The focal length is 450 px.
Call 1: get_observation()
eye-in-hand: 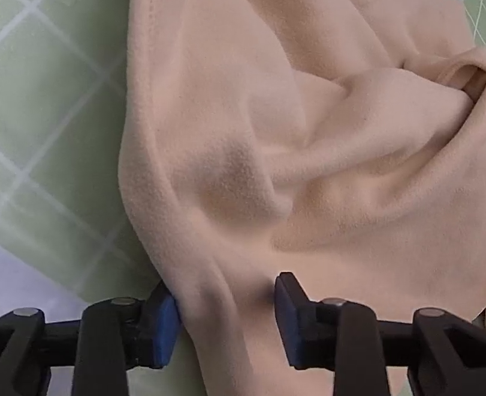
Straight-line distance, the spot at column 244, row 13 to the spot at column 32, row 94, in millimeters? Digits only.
88
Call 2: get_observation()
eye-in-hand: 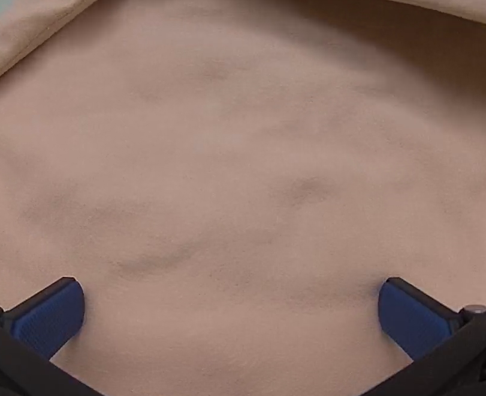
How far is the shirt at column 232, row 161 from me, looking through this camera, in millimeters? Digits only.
171
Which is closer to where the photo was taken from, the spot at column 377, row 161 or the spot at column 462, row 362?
spot at column 462, row 362
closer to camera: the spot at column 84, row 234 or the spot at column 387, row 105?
spot at column 84, row 234
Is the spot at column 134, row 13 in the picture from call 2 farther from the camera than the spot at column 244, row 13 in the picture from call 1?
yes
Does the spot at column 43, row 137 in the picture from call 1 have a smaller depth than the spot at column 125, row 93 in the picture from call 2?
yes
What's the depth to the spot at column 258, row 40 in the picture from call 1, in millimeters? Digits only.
169
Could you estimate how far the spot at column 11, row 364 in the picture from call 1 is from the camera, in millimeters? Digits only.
71
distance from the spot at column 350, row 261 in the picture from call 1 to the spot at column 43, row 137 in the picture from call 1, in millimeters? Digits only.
131
